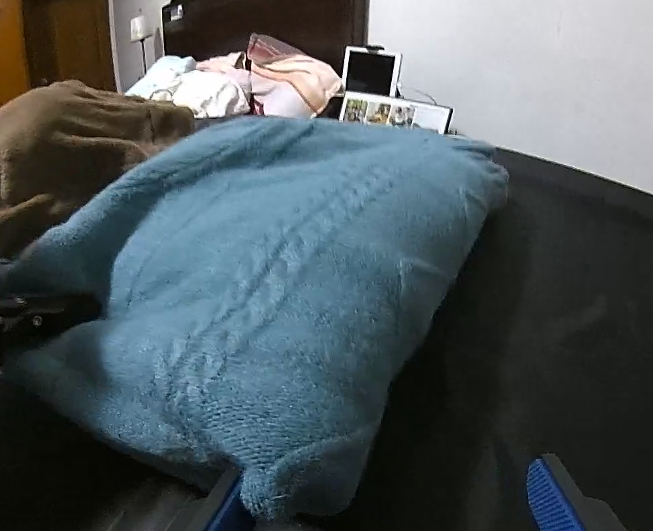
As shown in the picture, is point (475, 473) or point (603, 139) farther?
point (603, 139)

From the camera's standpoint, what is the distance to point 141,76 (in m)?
2.793

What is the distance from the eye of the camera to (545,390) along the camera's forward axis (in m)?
0.171

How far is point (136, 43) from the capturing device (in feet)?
8.829

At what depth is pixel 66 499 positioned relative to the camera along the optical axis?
13.7cm

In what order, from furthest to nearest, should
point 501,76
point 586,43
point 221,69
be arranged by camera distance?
point 221,69 → point 501,76 → point 586,43

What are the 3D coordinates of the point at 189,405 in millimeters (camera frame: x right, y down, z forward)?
(-42, 39, 113)

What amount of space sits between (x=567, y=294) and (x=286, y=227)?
0.181 meters

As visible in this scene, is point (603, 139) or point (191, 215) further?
point (603, 139)

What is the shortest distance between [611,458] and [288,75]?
1345mm

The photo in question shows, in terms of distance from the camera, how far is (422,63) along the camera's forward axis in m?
1.121

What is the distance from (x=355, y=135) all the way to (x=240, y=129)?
8.4 centimetres

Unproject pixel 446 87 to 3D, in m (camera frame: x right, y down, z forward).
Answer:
(0.322, -0.533, 1.095)

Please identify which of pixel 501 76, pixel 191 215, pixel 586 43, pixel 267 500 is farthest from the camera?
pixel 501 76

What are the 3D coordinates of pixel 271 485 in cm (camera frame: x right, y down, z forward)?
(-1.6, 5.4, 9.4)

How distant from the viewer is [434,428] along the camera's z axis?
16.0 cm

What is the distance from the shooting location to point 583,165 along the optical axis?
0.884 metres

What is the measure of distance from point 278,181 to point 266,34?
63.56 inches

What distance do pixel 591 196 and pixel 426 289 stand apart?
1.029ft

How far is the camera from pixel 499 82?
3.181 ft

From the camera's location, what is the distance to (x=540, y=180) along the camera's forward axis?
1.261ft

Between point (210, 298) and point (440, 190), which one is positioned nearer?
point (210, 298)

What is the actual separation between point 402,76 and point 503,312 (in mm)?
1158
